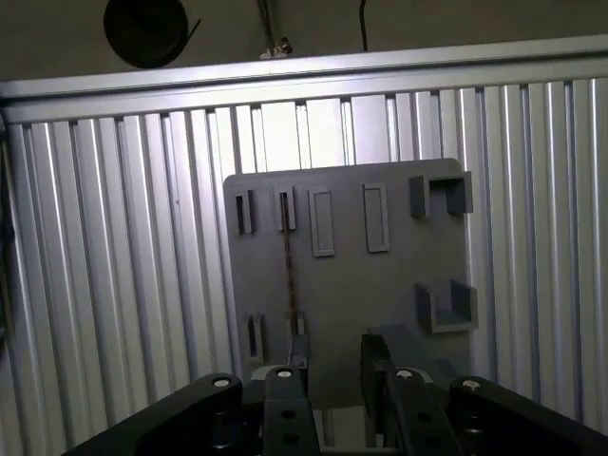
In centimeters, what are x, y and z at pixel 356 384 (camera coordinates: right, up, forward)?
(4.7, -13.8, 34.0)

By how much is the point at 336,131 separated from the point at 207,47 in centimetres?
94.8

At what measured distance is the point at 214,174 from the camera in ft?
1.079

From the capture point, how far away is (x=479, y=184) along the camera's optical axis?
1.096ft

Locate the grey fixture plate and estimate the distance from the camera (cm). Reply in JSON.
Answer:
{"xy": [380, 286], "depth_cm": 33.1}

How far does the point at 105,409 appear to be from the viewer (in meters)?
0.338

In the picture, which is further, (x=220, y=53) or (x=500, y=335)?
(x=220, y=53)

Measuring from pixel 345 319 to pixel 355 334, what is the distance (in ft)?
0.055

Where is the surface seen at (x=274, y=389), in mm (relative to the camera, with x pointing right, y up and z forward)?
(-9, -45, 106)

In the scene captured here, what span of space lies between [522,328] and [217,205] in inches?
11.82

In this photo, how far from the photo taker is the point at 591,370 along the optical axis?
348 millimetres

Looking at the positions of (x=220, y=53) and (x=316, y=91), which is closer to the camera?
(x=316, y=91)

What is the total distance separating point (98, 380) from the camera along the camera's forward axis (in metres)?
0.337

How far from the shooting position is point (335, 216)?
1.064 ft

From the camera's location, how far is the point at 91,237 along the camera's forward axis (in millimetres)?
329

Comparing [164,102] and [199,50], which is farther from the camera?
[199,50]

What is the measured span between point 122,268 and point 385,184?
0.243 meters

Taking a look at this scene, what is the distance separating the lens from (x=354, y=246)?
32.7 cm
